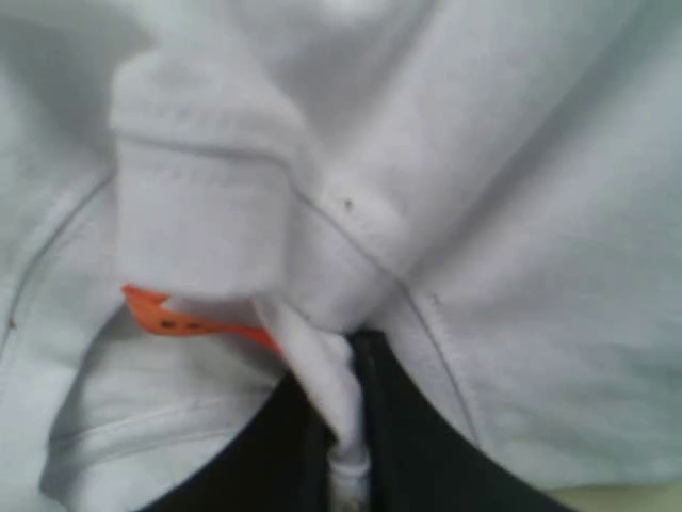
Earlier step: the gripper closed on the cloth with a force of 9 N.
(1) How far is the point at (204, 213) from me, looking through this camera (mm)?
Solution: 103 mm
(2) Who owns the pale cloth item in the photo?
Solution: The photo can't show who owns the cloth item, so I can't tell.
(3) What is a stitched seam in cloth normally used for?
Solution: A stitched seam is normally used to hold pieces or folded edges of fabric together.
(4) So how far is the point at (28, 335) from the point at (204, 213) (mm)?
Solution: 50 mm
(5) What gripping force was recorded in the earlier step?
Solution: 9 N
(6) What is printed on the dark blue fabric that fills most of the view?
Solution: The fabric filling most of the view is white or pale grey, not dark blue, and no print is visible on it.
